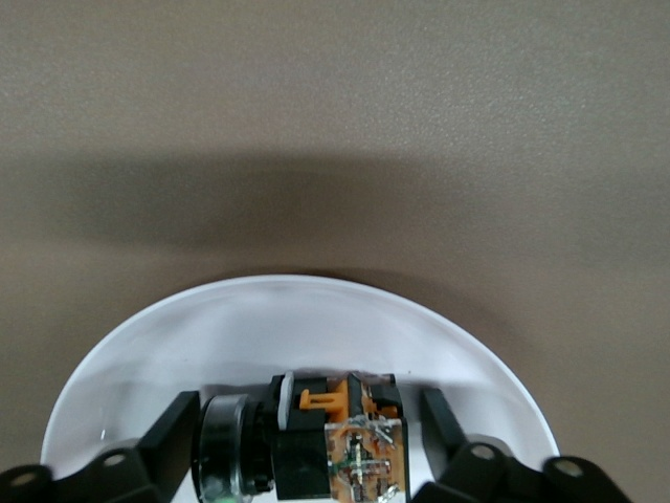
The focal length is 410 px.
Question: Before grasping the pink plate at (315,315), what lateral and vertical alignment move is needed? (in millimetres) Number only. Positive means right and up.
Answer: (3, 42)

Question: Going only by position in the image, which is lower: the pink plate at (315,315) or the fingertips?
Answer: the fingertips

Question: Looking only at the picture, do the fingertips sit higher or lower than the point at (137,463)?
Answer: higher

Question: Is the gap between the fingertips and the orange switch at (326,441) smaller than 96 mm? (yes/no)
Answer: yes

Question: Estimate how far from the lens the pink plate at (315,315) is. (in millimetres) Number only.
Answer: 134

